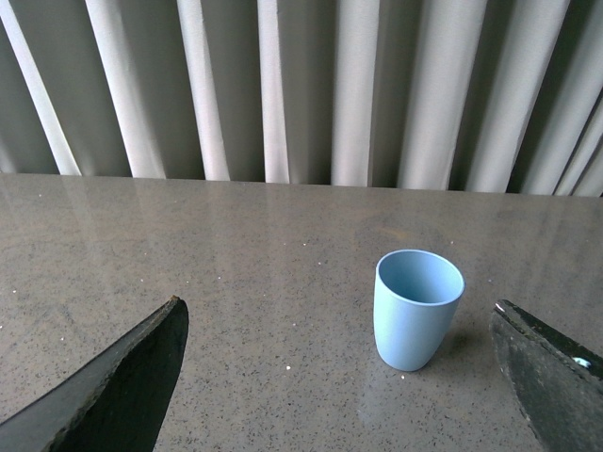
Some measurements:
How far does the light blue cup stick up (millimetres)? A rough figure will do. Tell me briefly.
It's 102 mm tall.

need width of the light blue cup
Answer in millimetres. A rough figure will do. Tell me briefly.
I'd estimate 68 mm.

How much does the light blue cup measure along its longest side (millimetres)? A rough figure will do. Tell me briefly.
Around 118 mm long.

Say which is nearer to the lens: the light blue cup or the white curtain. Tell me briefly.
Looks like the light blue cup.

